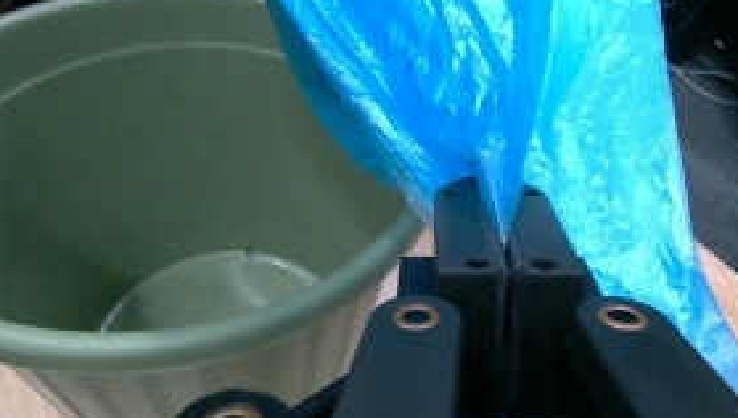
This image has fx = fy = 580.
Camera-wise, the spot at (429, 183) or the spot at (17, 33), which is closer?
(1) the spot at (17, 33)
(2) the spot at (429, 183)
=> 2
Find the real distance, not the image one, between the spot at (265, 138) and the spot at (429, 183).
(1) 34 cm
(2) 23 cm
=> 2
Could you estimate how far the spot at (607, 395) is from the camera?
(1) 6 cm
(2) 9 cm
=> 1
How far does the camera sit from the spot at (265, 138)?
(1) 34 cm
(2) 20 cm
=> 1
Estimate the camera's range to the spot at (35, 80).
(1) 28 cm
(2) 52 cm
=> 1
